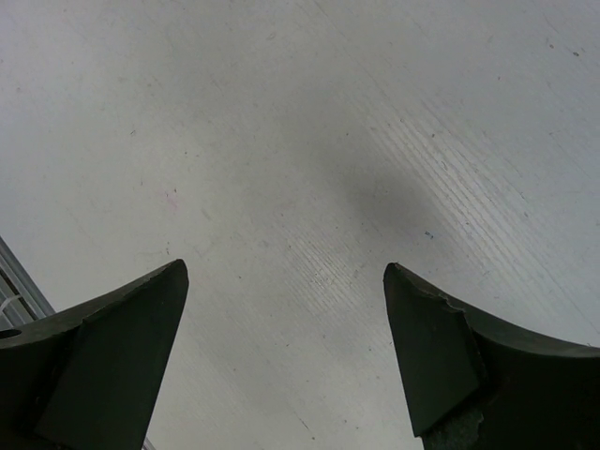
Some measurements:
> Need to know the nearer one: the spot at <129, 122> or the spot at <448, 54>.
The spot at <448, 54>
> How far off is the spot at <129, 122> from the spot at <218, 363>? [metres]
About 0.233 metres
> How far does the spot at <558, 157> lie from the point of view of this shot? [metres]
About 0.239 metres
